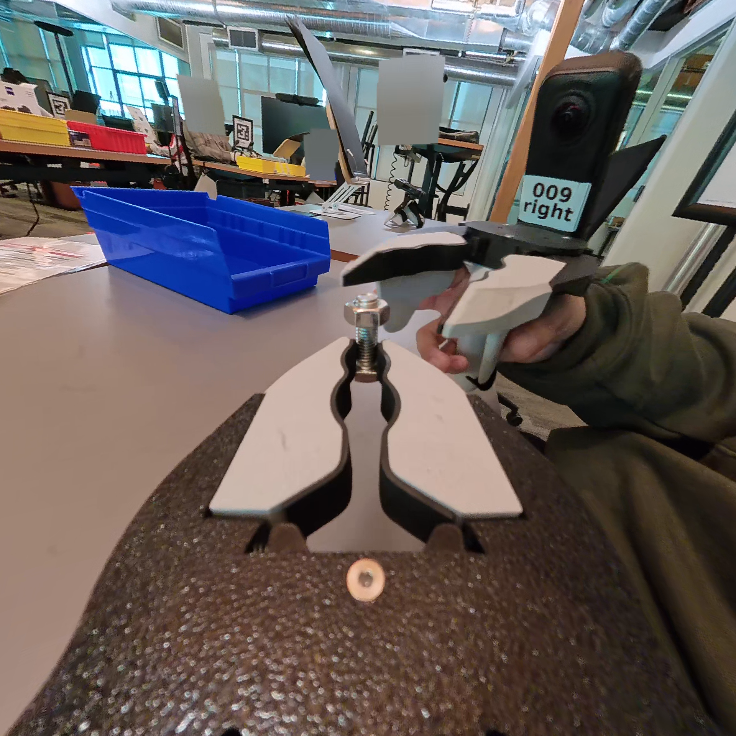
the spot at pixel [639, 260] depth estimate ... 3.17 m
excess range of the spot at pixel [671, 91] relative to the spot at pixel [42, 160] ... 2.11 m
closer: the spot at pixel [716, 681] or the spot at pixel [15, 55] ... the spot at pixel [716, 681]
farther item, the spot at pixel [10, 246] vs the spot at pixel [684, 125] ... the spot at pixel [684, 125]
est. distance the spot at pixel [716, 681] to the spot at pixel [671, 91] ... 5.80 m
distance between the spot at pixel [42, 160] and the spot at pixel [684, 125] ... 4.66 m
